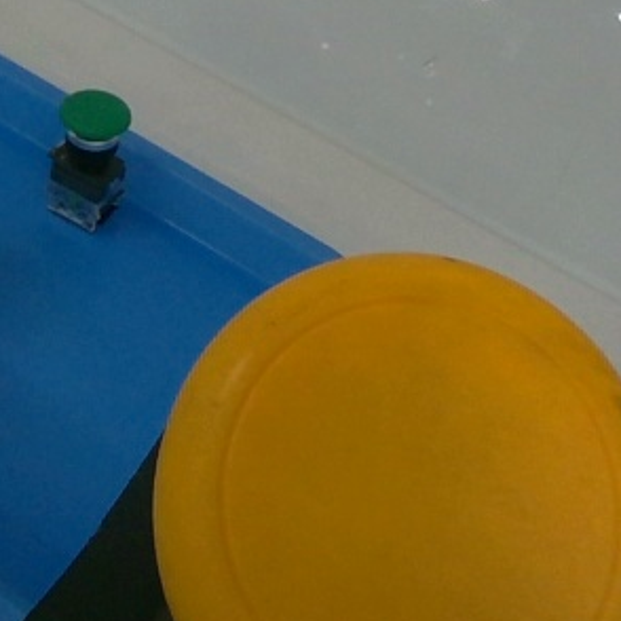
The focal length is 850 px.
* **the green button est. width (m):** 0.03
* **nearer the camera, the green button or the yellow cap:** yellow cap
